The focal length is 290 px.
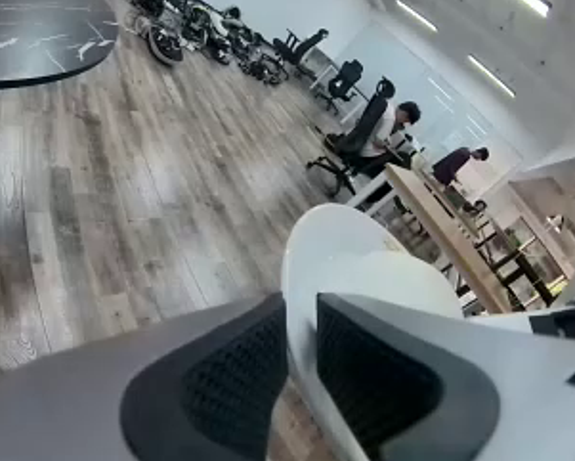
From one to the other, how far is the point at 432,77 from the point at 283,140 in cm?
448.4

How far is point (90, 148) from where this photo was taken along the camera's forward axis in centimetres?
114.6

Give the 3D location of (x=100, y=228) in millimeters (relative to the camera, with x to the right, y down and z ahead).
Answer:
(-710, 20, 1013)

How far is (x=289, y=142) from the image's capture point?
2.929 meters

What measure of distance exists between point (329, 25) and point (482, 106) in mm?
4013

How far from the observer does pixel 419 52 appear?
16.642 feet

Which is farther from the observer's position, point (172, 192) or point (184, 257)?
point (172, 192)

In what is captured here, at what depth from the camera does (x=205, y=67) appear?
2.571 m

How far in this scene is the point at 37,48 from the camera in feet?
1.062

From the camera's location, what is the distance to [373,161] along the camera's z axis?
8.424ft

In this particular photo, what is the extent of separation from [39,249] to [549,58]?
6.372 metres

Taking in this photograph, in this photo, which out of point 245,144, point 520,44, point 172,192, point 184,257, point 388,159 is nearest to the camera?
point 184,257

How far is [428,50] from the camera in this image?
16.380ft

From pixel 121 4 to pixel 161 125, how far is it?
178.9cm

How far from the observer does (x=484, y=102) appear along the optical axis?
485.1 centimetres

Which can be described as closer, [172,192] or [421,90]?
[172,192]

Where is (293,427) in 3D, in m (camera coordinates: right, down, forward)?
(0.018, 0.789, 1.101)
